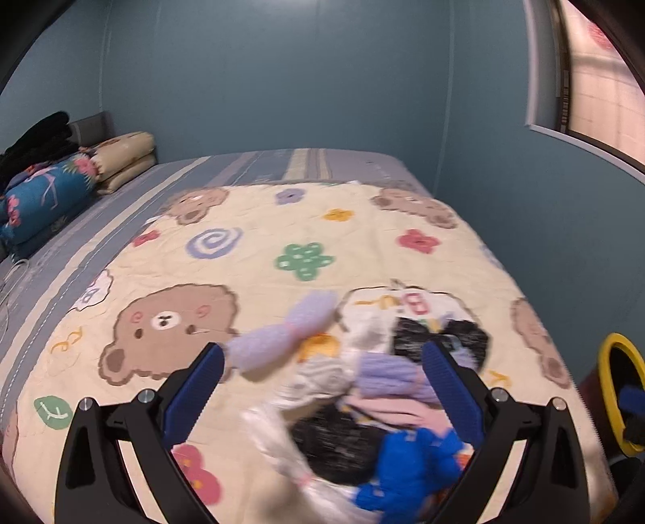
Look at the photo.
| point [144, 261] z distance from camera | 40.4 cm. |
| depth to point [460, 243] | 45.4 cm. |
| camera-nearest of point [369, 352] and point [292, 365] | Point [369, 352]. |
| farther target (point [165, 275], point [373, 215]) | Point [373, 215]. |
